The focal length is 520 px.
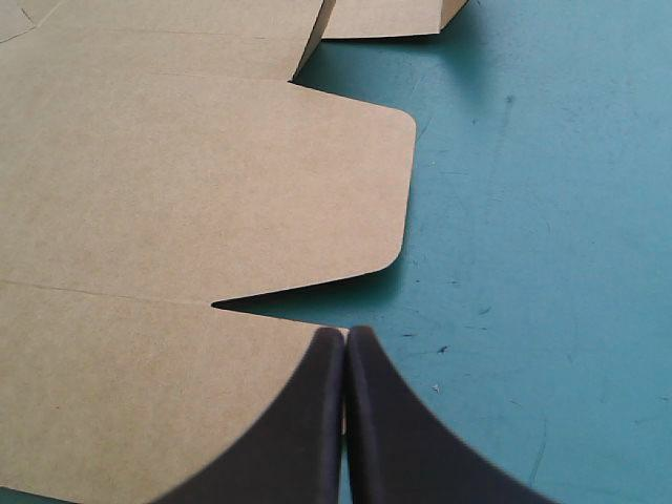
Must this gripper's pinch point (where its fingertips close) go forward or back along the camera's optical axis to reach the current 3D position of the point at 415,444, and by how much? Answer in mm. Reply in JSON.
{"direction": "back", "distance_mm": 49}

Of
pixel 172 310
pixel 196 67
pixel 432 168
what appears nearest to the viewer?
pixel 172 310

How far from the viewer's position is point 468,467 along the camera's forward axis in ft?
0.220

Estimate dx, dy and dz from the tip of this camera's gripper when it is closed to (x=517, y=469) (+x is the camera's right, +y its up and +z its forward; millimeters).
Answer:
(79, -74, 107)

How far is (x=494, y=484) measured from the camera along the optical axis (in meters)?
0.063

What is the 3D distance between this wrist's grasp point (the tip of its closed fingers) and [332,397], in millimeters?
34

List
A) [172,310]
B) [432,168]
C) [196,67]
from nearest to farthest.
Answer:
[172,310] → [432,168] → [196,67]

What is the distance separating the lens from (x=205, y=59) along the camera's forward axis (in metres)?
0.441

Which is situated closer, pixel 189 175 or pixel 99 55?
pixel 189 175

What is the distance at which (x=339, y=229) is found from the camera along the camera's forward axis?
12.46 inches

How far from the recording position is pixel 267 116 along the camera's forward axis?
388 millimetres

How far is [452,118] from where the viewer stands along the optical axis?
0.381 meters

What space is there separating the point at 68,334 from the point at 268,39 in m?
0.296

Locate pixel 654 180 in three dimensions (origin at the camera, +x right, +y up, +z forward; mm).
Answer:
(203, 30, 332)

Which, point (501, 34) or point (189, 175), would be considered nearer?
point (189, 175)

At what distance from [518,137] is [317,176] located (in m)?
0.144

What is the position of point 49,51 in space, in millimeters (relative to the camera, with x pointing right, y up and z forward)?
(-248, 153, 455)

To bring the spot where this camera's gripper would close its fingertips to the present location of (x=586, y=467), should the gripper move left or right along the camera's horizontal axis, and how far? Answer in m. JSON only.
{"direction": "right", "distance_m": 0.108}

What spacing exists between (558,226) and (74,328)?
281 millimetres

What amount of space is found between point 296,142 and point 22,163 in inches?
7.52

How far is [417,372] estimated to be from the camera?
0.852 ft

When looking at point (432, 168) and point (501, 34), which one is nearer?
point (432, 168)

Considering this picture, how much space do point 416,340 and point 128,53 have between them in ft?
1.157

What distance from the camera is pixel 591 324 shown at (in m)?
0.271

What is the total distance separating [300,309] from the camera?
0.285 metres

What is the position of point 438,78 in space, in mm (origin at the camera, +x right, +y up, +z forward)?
(82, 118, 412)

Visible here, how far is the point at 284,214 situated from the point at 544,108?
20.9cm
